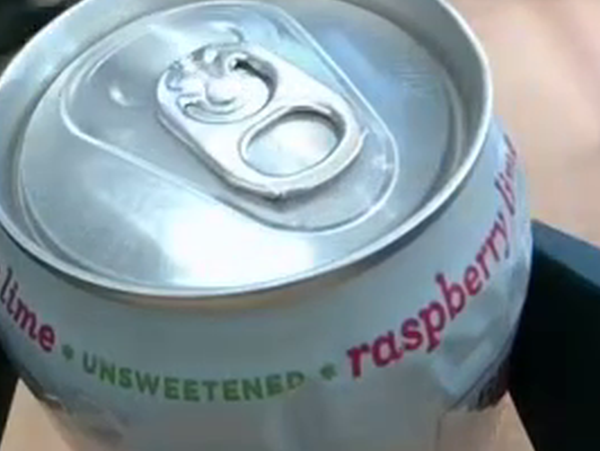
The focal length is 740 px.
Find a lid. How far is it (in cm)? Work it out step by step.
Location: (246, 131)
Endpoints: (15, 124), (479, 136)
Span in the image = √((479 − 15)² + (136 − 124)²) = 464 px
Actual span ≈ 5.2 cm
Depth = focal length × actual span / span in the image = 740 × 5.2 / 464 = 8.3 cm
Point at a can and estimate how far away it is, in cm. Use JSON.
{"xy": [258, 222], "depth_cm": 7.3}
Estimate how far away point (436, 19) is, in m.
0.085
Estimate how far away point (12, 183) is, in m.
0.081
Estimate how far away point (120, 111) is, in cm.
8.5
